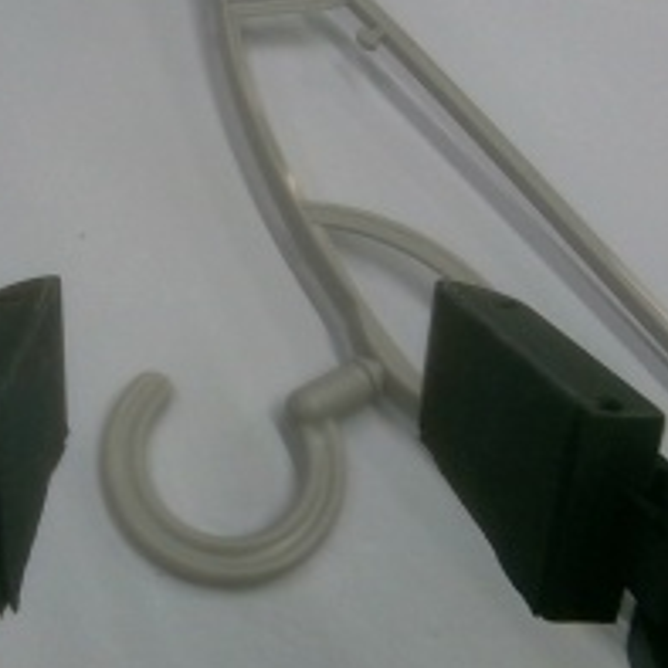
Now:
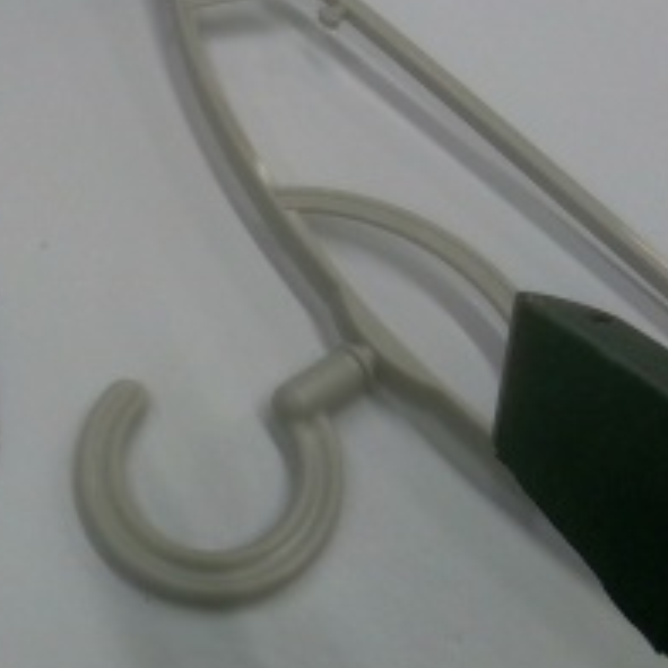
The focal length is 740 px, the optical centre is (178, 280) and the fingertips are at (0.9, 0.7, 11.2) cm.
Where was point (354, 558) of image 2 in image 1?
[349, 554]
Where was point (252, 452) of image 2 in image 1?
[264, 450]
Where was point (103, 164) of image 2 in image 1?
[143, 163]
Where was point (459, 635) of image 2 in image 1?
[436, 631]
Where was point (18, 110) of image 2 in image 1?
[66, 103]
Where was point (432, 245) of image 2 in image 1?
[443, 269]
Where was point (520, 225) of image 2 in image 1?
[524, 254]
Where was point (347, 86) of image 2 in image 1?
[377, 106]
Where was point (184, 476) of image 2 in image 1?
[201, 467]
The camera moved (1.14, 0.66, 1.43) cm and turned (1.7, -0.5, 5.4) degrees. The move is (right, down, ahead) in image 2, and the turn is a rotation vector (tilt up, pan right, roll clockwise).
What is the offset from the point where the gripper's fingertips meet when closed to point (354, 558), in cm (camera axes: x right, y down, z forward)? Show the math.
Match in image 1: (349, 554)
Lens distortion: small
With the camera's turn undone = (349, 554) rotated by (-1.7, 0.5, -5.4) degrees = (384, 562)
Shift in x = 384 − 354 = 30 px
Pixels from centre = 384 − 178 = 206 px
Depth = (focal length × move right − pixels from centre × move ahead) / shift = (740 × 1.14 − 206 × 1.43) / 30 = (843.6 − 294.58) / 30 = 549.02 / 30 = 18.3 cm
Right of the camera = (x − centre x) × depth / focal length = (354 − 178) × 18.3 / 740 = 4.4 cm
Down from the camera = (y − centre y) × depth / focal length = (558 − 280) × 18.3 / 740 = 6.9 cm
From the fingertips = (right, down, depth) − fingertips = (4.4, 6.9, 18.3) − (0.9, 0.7, 11.2) = (3.5, 6.2, 7.1) cm
If I closed now, would that point be between the fingertips? no
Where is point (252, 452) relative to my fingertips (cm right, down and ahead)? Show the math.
Match in image 1: (264, 450)
Lens distortion: small
With the camera's turn undone = (264, 450) rotated by (-1.7, 0.5, -5.4) degrees = (288, 464)
Shift in x = 288 − 252 = 36 px
Pixels from centre = 288 − 178 = 110 px
Depth = (focal length × move right − pixels from centre × move ahead) / shift = (740 × 1.14 − 110 × 1.43) / 36 = (843.6 − 157.3) / 36 = 686.3 / 36 = 19.1 cm
Right of the camera = (x − centre x) × depth / focal length = (252 − 178) × 19.1 / 740 = 1.9 cm
Down from the camera = (y − centre y) × depth / focal length = (452 − 280) × 19.1 / 740 = 4.4 cm
From the fingertips = (right, down, depth) − fingertips = (1.9, 4.4, 19.1) − (0.9, 0.7, 11.2) = (1.0, 3.7, 7.9) cm
If I closed now, would that point be between the fingertips? no
